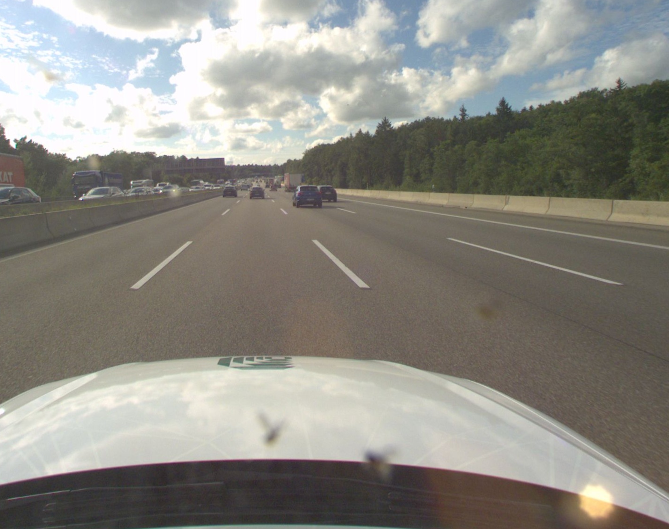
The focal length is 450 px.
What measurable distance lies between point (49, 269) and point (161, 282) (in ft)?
9.02

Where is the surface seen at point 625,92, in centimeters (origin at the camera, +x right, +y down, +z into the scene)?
(4758, -2897, 8290)

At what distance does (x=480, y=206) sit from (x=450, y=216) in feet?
22.1

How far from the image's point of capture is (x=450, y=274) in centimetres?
814

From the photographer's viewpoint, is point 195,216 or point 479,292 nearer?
point 479,292

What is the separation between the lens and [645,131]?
2447 inches

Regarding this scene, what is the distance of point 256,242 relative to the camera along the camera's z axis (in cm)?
1223

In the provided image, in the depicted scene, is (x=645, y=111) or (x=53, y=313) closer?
(x=53, y=313)

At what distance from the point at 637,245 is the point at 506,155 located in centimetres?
7240

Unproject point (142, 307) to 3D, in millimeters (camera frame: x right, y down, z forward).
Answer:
(-2470, 556, 5590)

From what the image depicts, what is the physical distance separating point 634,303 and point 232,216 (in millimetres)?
18727

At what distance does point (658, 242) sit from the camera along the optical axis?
41.8 feet

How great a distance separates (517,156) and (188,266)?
8126 cm

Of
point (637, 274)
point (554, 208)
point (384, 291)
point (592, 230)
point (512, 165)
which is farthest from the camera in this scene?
point (512, 165)

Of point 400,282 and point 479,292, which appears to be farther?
point 400,282

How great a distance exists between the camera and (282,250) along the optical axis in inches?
429

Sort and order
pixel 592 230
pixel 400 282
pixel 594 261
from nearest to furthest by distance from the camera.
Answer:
pixel 400 282 < pixel 594 261 < pixel 592 230

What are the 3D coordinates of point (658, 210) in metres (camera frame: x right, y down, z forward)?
(10.11, -1.90, 16.76)

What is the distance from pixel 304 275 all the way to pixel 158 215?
17.6m

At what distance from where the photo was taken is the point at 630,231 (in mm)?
15352

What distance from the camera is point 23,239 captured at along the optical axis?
10749 millimetres

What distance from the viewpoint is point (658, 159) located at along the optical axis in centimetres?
5473

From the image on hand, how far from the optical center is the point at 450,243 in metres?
12.3
